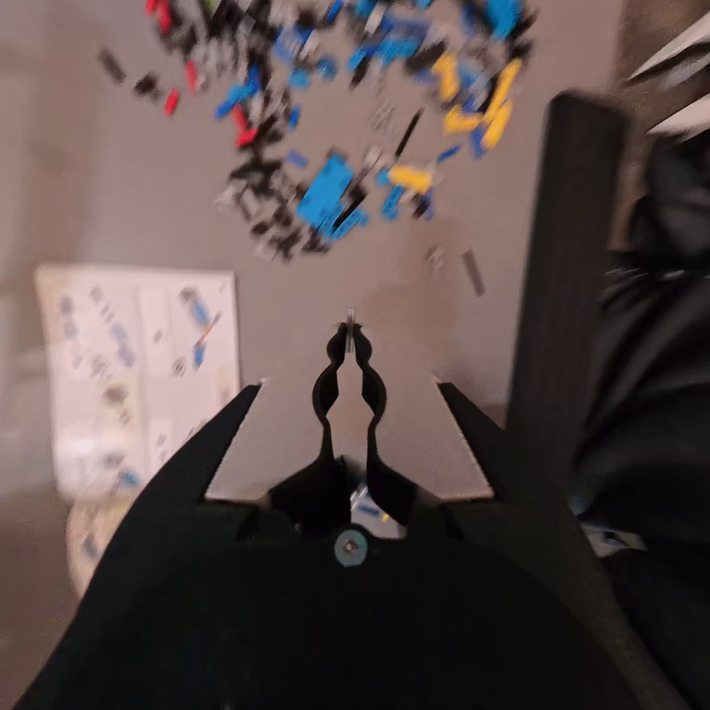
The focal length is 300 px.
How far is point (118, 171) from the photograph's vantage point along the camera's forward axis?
212 millimetres

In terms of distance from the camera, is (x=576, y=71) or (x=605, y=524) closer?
(x=576, y=71)

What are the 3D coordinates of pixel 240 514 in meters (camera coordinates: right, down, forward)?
(-0.023, 0.032, 0.060)

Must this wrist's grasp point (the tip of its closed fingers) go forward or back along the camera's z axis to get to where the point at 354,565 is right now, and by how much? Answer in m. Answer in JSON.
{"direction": "back", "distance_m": 0.101}

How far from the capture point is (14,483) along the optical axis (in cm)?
22.6

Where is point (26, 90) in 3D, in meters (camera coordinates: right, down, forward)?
(-0.212, -0.170, 0.192)

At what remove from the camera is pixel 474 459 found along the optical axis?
2.82 inches

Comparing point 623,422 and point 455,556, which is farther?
point 623,422

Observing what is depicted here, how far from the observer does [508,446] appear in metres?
0.07

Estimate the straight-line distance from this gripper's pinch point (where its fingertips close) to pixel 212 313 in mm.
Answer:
149

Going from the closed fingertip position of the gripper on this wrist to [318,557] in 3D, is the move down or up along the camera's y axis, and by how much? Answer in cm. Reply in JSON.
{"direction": "down", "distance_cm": 4.8}

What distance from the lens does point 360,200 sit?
0.859 ft

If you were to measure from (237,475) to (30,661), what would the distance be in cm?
38.2

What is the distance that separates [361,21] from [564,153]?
8.74 inches

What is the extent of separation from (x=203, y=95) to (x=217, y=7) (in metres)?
0.06

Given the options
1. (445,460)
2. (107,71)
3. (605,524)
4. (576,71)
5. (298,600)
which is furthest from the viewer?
(605,524)

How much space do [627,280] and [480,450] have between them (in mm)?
517

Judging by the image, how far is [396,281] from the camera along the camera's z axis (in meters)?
0.29

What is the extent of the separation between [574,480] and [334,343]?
448 mm

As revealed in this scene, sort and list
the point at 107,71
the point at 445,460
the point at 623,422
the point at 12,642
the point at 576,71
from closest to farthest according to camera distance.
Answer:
the point at 445,460 < the point at 107,71 < the point at 12,642 < the point at 576,71 < the point at 623,422

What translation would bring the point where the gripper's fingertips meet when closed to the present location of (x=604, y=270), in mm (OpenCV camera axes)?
(280, -81, 181)

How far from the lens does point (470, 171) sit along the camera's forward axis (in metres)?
0.29

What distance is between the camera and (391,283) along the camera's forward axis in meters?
0.29

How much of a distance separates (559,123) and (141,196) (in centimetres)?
38.5

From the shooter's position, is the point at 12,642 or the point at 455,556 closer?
the point at 455,556

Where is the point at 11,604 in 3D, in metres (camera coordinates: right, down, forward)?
(-0.275, 0.200, 0.239)

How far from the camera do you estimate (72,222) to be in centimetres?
21.0
